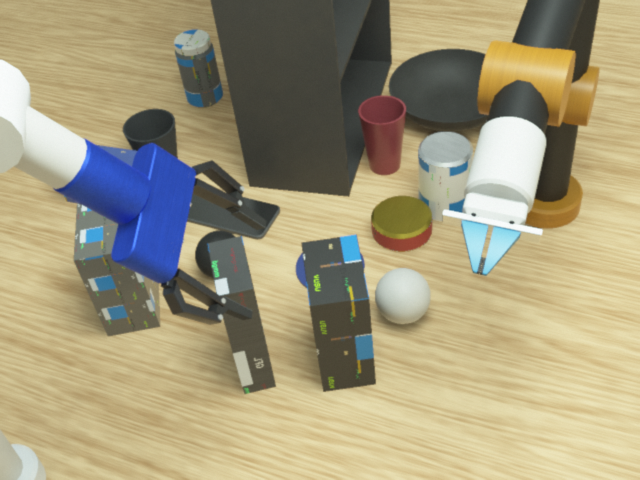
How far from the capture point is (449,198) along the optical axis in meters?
1.147

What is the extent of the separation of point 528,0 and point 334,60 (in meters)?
0.291

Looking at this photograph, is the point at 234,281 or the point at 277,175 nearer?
the point at 234,281

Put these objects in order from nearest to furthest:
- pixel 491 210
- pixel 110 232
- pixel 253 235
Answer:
pixel 491 210
pixel 110 232
pixel 253 235

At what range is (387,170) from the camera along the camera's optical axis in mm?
1257

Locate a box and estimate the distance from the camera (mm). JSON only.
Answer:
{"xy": [340, 312], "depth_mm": 900}

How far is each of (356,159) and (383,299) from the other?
0.327 metres

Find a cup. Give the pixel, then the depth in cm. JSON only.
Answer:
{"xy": [383, 134], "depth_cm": 119.8}

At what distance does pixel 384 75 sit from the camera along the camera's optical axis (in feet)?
4.705

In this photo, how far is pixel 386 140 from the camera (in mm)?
1208

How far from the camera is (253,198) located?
1257 millimetres

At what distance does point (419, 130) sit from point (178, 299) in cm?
74.6

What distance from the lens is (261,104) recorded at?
1152 mm

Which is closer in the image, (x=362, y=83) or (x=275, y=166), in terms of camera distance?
(x=275, y=166)

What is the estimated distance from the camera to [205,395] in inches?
40.04

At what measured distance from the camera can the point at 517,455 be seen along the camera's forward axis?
92.3 centimetres

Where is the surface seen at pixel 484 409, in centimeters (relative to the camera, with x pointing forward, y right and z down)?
(96.7, 19.1, 19.7)

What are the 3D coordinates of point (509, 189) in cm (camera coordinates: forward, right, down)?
(73.9, 16.8, -4.5)

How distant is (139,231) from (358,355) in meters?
0.388
